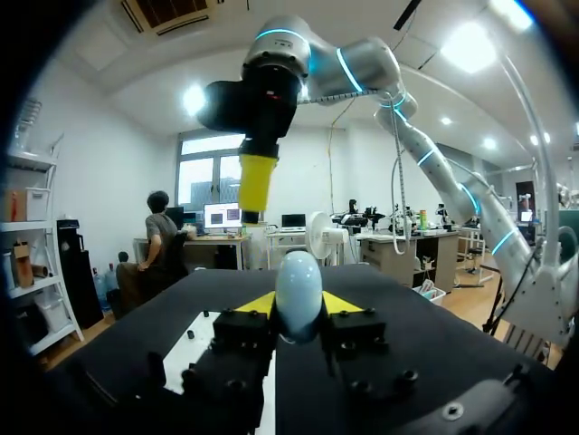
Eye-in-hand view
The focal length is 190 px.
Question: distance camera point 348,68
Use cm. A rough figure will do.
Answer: 22 centimeters

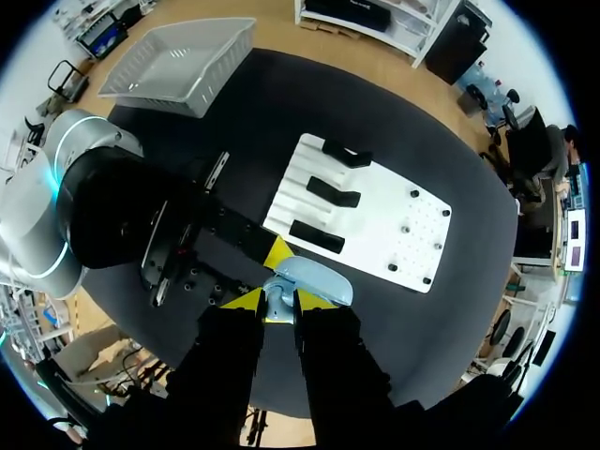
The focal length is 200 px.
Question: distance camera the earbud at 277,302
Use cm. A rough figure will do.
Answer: 11 centimeters

